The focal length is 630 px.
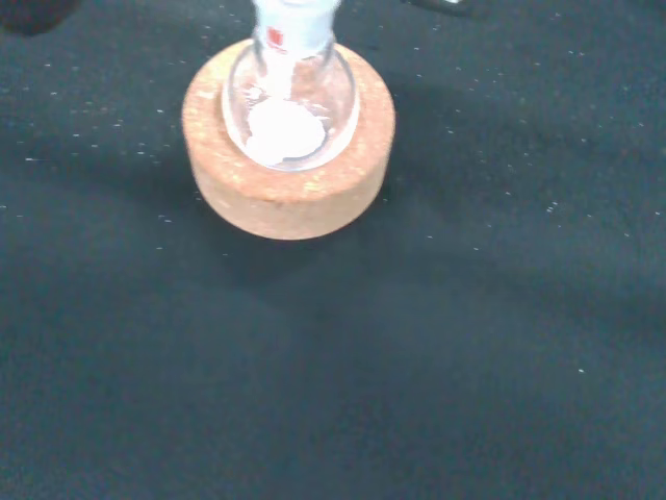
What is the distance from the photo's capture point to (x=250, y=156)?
22.3 centimetres

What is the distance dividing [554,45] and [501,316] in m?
0.14

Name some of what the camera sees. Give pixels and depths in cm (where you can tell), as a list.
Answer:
- cork ring [287,156]
- round-bottom flask [292,99]: 21.6 cm

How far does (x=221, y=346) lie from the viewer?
0.743 ft

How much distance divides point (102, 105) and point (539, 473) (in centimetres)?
22.1

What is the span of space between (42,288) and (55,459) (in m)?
0.06

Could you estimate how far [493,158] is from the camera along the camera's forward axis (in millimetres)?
273

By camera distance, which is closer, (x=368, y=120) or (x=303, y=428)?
(x=303, y=428)

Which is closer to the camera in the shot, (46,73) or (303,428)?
(303,428)

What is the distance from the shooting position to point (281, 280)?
0.786 feet

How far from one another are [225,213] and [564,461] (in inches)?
5.90

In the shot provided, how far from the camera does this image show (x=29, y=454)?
206mm

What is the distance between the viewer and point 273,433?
8.46 inches

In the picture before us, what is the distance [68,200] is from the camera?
9.72 inches

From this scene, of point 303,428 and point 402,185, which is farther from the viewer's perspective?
point 402,185

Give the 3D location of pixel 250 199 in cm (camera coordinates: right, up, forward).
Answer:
(-3.0, 1.8, 22.2)

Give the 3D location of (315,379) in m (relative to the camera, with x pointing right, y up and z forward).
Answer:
(-0.007, -0.046, 0.224)

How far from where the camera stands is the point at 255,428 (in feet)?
0.71
